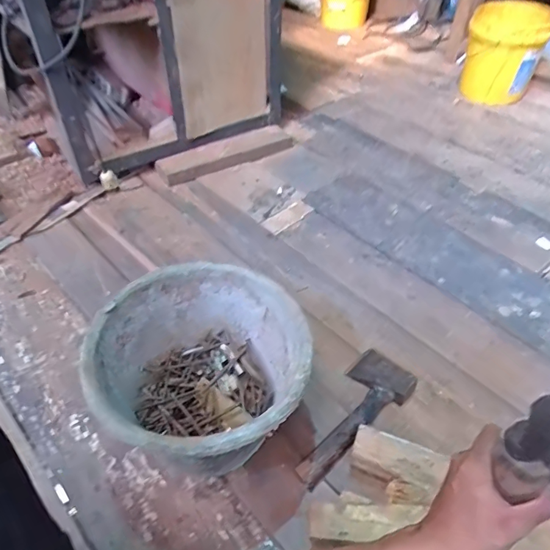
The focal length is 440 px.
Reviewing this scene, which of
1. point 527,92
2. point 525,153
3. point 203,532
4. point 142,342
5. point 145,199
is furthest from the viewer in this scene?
point 527,92

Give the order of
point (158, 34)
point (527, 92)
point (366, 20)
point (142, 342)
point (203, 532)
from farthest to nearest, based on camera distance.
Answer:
point (366, 20), point (527, 92), point (158, 34), point (142, 342), point (203, 532)

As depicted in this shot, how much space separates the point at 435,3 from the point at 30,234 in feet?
6.326

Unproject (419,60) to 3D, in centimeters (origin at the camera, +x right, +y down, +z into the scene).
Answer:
(58.0, -86.4, 175.2)

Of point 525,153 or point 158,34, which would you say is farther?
point 525,153

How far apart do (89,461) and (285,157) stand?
891 millimetres

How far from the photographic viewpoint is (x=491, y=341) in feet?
2.660

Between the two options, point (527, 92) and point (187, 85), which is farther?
point (527, 92)

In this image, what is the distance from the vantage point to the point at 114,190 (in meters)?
1.087

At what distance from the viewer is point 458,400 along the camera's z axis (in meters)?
0.745

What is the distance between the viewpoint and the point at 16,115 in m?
1.199

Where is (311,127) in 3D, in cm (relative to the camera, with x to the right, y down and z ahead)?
(11.5, -46.0, 135.6)

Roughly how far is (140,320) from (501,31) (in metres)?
1.424

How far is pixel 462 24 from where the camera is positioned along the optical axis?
62.32 inches

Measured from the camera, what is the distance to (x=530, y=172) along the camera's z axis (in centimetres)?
122.6

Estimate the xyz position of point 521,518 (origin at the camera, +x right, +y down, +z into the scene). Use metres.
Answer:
(0.204, 0.202, 0.360)

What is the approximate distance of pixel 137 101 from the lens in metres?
1.304

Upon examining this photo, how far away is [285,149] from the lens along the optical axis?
1247mm

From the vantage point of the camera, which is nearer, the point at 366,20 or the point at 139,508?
the point at 139,508

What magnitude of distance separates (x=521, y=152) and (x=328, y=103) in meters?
0.624

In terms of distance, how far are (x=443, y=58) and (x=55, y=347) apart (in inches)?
68.13

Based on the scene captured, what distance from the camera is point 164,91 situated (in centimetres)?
112.1

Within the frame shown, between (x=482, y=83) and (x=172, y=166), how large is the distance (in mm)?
1093
